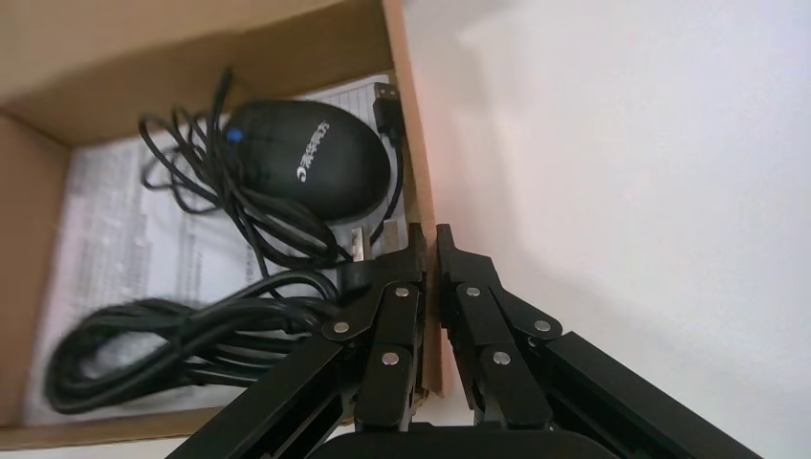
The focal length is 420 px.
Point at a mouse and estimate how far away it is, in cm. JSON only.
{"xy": [311, 152], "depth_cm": 19.0}
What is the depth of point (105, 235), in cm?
24.0
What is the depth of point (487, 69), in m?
0.229
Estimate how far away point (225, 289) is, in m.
0.215
